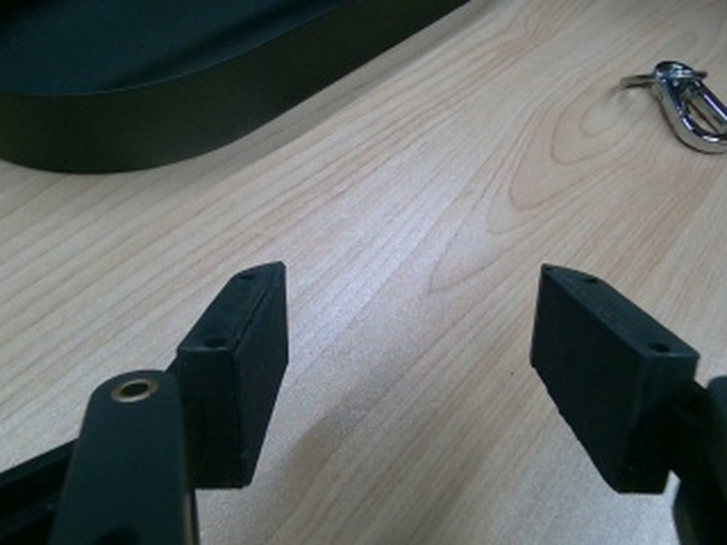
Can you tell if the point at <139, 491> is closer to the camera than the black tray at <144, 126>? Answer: Yep
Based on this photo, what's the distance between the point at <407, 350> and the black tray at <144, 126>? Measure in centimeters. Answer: 11.0cm
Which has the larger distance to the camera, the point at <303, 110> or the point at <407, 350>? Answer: The point at <303, 110>
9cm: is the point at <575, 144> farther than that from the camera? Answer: Yep
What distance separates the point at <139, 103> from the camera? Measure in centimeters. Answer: 15.2cm
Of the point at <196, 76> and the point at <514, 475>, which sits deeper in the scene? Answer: The point at <196, 76>
